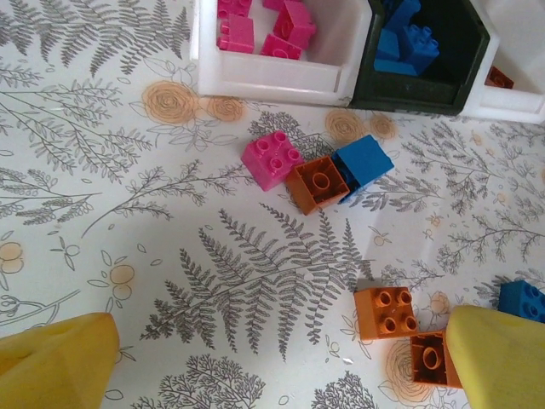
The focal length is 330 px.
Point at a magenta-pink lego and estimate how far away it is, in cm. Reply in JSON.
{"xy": [269, 157], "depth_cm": 23.0}
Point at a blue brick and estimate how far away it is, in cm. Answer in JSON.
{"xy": [360, 162], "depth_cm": 24.0}
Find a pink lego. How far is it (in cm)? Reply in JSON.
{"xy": [294, 25], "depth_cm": 27.4}
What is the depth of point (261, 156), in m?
0.229
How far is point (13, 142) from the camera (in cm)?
19.9
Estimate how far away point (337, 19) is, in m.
0.261
